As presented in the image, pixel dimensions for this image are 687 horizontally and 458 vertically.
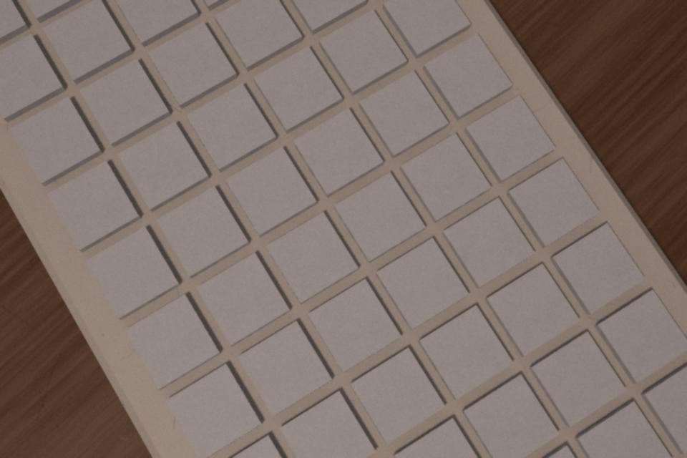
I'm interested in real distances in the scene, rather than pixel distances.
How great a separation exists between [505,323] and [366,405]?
0.038 meters

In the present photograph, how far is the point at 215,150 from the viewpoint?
230mm

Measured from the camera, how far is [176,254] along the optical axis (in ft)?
0.746

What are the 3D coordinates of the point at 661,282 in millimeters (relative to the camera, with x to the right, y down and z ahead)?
(77, 13, 229)

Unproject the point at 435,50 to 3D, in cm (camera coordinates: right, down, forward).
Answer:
(2.3, -4.5, 24.0)

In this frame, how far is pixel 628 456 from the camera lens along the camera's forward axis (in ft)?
0.714

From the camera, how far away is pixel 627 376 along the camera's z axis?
22.4 cm

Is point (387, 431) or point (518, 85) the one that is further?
point (518, 85)

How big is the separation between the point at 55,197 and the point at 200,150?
3.6 cm

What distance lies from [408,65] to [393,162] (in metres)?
0.026

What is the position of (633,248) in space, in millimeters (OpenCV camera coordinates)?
(71, 5, 231)

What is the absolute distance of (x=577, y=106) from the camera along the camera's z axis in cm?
25.3

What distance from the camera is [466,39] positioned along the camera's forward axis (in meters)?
0.241

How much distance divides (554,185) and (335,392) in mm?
73

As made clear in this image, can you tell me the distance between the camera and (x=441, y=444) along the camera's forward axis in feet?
0.712

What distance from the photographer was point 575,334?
0.226 meters

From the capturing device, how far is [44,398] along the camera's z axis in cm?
23.3

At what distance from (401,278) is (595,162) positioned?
2.24 inches

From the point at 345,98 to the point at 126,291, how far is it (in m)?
0.071
